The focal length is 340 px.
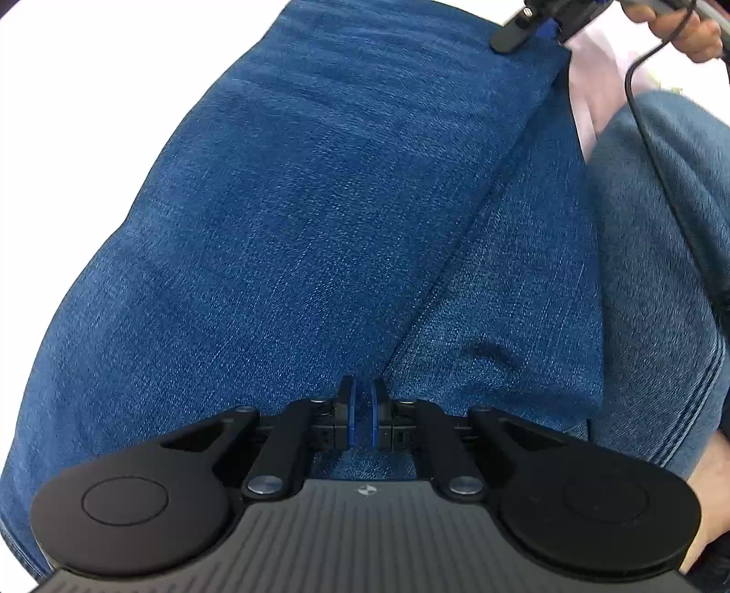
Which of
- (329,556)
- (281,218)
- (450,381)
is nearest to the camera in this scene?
(329,556)

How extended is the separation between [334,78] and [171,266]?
14.9cm

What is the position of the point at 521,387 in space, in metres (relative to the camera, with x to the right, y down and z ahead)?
(0.068, 0.036, 0.135)

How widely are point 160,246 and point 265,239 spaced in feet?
0.21

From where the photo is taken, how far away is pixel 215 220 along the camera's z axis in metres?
0.16

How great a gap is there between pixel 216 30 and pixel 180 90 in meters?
0.08

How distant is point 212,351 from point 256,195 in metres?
0.08

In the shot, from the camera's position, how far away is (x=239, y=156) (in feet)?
0.56

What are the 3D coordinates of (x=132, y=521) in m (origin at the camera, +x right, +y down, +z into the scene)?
(-0.042, 0.039, 0.041)

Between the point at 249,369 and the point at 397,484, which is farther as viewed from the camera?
the point at 249,369

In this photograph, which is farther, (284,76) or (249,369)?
(284,76)

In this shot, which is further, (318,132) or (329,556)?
(318,132)

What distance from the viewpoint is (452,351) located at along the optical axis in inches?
5.61

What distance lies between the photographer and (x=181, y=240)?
16.3 centimetres

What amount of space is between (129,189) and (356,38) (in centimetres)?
18.8

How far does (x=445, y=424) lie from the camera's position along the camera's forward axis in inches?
3.43

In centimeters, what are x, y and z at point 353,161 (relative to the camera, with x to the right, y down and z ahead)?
(-0.6, -7.3, 16.3)

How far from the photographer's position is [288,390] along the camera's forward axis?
0.14 meters

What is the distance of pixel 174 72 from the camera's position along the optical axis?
20.5cm

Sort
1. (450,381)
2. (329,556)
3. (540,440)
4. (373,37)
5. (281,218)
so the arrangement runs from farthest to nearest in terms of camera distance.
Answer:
(373,37) > (281,218) > (450,381) > (540,440) > (329,556)

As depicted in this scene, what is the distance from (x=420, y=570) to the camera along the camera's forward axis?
1.55 inches

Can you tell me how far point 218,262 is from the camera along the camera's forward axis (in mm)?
159

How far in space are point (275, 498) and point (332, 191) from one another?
0.457 ft
